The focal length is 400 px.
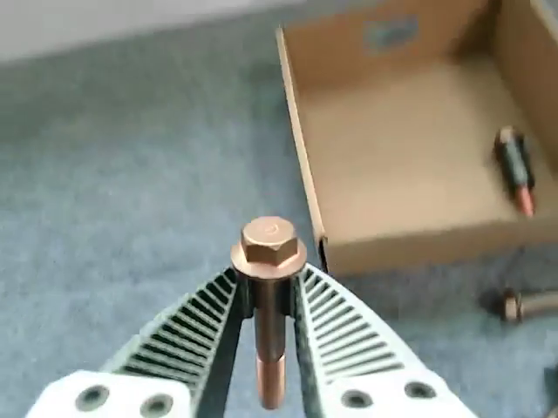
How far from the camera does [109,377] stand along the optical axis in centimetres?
7.3

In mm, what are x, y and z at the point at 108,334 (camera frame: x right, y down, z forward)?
(-117, 93, 284)

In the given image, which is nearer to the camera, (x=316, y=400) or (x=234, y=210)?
(x=316, y=400)

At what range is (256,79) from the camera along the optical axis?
1.241ft

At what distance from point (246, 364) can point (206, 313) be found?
179mm

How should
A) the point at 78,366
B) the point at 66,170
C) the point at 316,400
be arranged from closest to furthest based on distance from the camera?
the point at 316,400 < the point at 78,366 < the point at 66,170

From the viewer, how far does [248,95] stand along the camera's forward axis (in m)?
0.37

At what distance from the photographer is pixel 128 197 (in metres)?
0.34

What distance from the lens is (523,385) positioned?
0.752ft

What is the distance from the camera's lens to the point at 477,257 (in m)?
0.27

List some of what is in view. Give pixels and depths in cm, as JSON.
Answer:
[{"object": "bolt", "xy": [269, 326], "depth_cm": 11.6}]

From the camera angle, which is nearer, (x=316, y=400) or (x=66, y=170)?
(x=316, y=400)

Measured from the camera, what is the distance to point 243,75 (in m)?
0.38

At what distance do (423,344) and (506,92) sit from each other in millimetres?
213

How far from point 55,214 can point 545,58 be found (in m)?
0.39

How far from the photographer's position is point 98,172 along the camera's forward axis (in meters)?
0.35

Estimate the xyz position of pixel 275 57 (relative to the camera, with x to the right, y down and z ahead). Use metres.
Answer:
(0.004, -0.144, 0.389)

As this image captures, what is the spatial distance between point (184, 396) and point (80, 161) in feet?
1.12
